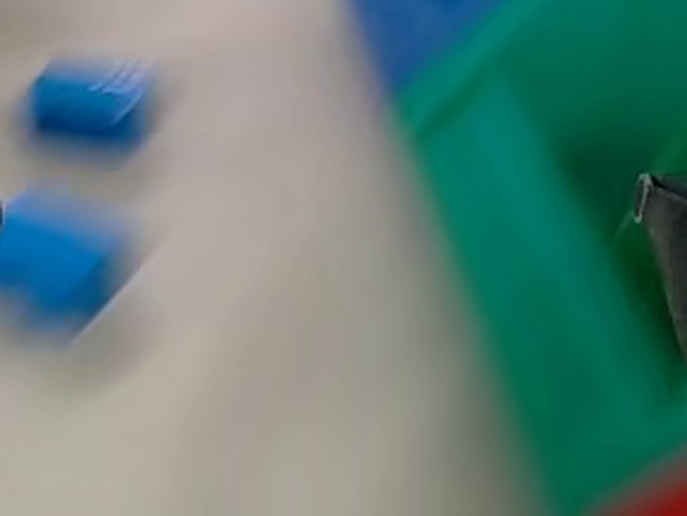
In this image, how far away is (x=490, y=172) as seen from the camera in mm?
216

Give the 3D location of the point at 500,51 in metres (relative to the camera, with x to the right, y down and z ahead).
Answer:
(0.037, -0.049, 0.221)

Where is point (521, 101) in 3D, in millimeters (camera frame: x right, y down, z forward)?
(44, -39, 233)

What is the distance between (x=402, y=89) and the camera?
26.1 cm

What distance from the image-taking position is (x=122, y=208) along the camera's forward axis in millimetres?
256

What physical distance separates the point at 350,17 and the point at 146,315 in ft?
0.520

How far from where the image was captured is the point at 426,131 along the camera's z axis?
0.242m

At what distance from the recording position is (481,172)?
0.220 metres

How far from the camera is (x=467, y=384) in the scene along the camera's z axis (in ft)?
0.711

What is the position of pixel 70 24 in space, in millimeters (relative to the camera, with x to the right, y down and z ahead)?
(-98, -84, 325)

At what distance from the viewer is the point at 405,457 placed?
0.204 meters

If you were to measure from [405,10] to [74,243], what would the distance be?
119 mm

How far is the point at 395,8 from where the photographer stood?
11.03 inches

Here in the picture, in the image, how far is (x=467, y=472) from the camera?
20.2 cm
